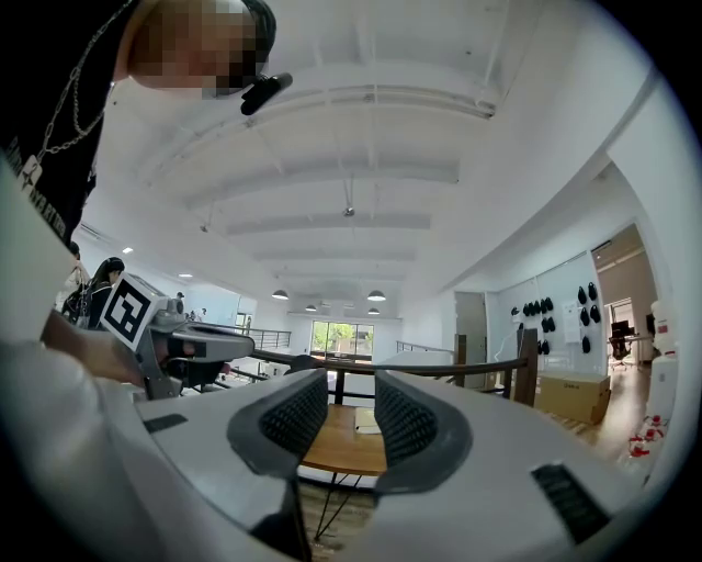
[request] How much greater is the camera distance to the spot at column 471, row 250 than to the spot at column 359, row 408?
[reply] ~3.3ft
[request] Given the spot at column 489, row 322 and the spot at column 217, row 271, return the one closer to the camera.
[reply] The spot at column 489, row 322
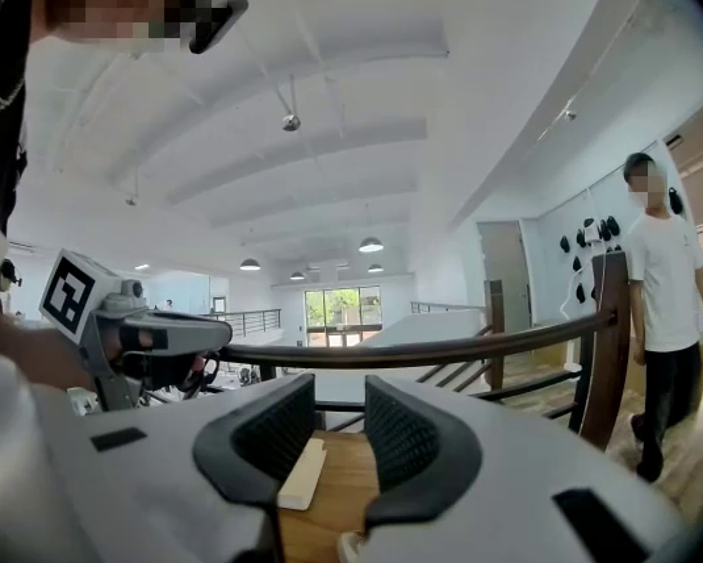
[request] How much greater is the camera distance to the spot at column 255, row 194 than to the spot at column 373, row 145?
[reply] ~3.4ft
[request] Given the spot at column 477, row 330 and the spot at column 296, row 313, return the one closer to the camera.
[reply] The spot at column 477, row 330
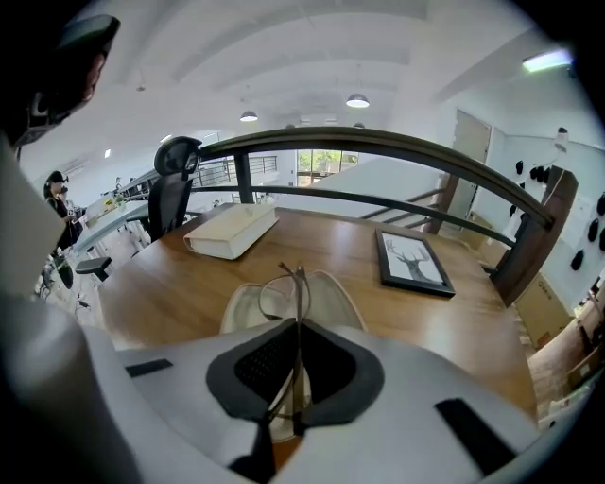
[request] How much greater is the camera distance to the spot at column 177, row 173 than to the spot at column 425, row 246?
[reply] ~0.4ft
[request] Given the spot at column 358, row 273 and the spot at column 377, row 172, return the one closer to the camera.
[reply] The spot at column 358, row 273
